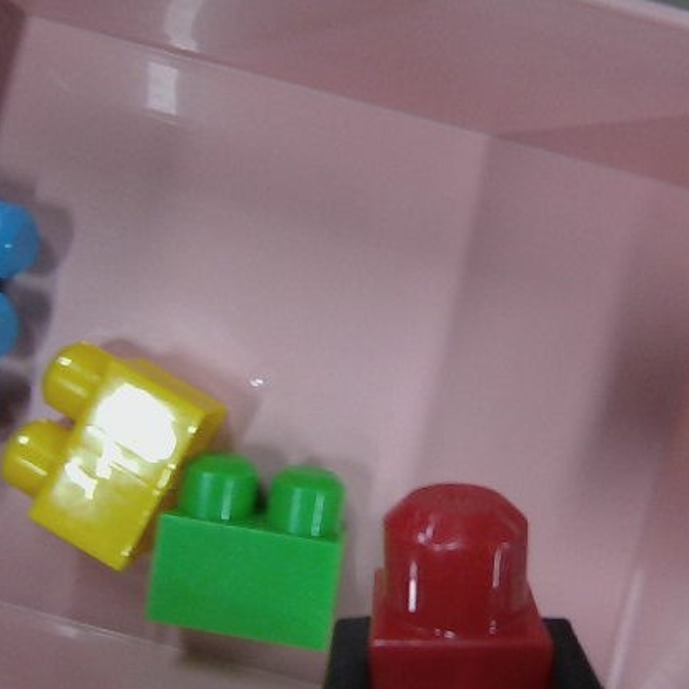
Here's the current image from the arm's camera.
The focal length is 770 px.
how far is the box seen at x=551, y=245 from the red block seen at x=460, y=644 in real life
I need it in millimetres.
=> 192 millimetres
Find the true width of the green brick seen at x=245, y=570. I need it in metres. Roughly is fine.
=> 0.06 metres
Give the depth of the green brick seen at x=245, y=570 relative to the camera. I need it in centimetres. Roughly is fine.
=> 26 centimetres
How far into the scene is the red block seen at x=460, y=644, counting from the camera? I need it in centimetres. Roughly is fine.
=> 13 centimetres
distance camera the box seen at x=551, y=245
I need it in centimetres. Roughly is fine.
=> 29 centimetres
